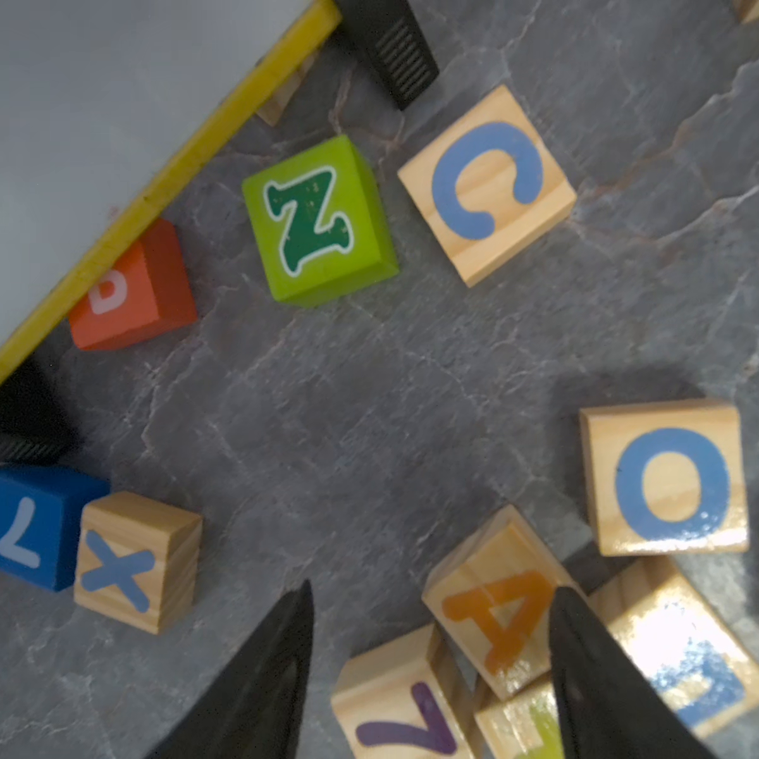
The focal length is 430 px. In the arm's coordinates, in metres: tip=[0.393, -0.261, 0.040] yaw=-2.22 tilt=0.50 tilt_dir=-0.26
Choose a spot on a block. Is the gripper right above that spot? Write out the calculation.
Block: at (498, 624)
Spot straight below the gripper: (424, 595)
Gap right in the image ≈ 0.018 m
Gap up in the image ≈ -0.004 m
Image right, in the arm's axes = (cos(yaw), sin(yaw)) = (cos(-2.22), sin(-2.22)) = (-0.605, -0.797)
Image up, in the arm's axes = (-sin(yaw), cos(yaw)) = (0.797, -0.605)
Move = gap right × image right + gap up × image up = 0.018 × (-0.605, -0.797) + (-0.004) × (0.797, -0.605) = (-0.014, -0.012) m
Goal = tip + move = (0.393, -0.261) + (-0.014, -0.012) = (0.379, -0.273) m
Distance to move = √((-0.014)² + (-0.012)²) = 0.018 m
Lined up (within 0.02 m)? 0.018 < 0.02, so yes
